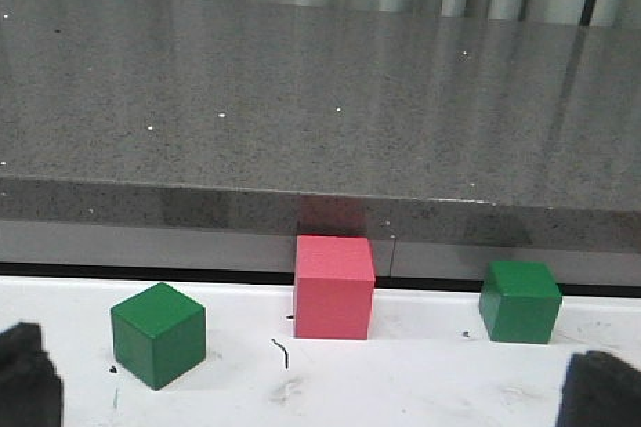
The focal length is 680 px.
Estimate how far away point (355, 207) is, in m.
0.560
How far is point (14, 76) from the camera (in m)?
0.715
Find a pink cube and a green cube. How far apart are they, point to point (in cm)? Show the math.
Pink cube: pixel (333, 267), depth: about 52.2 cm
Green cube: pixel (159, 326), depth: about 46.5 cm
Difference across the image: about 12.6 cm
Depth difference = 52.2 - 46.5 = 5.7 cm
Total distance = sqrt(difference across the image^2 + depth difference^2) = sqrt(12.6^2 + 5.7^2) = 13.8 cm
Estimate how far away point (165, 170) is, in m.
0.564
